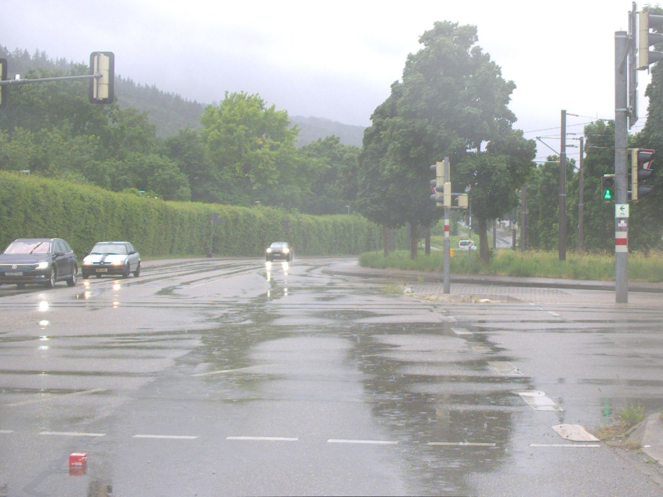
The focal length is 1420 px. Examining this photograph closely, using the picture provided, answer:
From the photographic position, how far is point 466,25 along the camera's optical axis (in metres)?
54.4

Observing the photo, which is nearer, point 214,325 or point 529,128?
point 214,325

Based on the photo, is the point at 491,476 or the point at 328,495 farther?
the point at 491,476

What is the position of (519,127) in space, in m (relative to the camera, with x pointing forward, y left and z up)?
(53.94, -7.15, 4.57)

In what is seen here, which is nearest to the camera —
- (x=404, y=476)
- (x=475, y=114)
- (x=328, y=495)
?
(x=328, y=495)

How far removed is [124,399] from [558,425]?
399cm

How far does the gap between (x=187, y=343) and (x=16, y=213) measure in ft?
128

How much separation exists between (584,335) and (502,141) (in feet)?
117

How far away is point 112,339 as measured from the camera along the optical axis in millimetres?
19271

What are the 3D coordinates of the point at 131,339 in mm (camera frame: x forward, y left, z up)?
(19459, 2730, -1240)

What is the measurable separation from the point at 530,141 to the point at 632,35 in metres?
21.4

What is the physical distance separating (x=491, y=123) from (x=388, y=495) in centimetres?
4516

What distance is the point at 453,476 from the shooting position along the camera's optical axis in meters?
8.73

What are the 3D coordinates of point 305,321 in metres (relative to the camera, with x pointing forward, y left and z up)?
(23.68, 0.43, -1.21)

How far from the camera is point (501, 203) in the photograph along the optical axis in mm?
53664

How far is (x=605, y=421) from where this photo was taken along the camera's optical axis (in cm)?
1133

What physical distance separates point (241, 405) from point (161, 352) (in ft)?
17.7

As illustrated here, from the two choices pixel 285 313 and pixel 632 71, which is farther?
pixel 632 71

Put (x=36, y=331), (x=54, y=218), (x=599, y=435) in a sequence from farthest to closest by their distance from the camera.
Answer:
1. (x=54, y=218)
2. (x=36, y=331)
3. (x=599, y=435)

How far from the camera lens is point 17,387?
1346cm

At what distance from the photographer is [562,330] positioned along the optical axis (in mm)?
21929

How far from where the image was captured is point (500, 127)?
171 ft

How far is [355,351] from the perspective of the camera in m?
17.9
